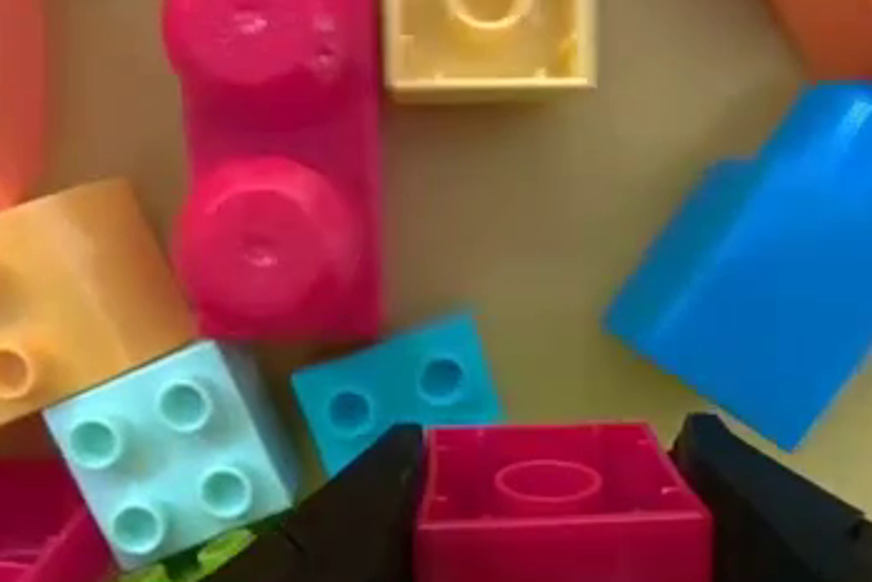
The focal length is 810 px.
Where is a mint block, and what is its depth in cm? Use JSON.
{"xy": [171, 445], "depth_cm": 13.5}
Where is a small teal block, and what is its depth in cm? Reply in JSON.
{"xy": [396, 385], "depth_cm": 13.9}
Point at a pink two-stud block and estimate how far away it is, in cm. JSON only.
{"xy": [271, 131], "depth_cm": 11.9}
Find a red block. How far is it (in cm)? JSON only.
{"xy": [560, 550], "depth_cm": 7.9}
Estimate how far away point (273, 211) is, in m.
0.115
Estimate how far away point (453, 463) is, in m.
0.098
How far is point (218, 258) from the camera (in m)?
0.116
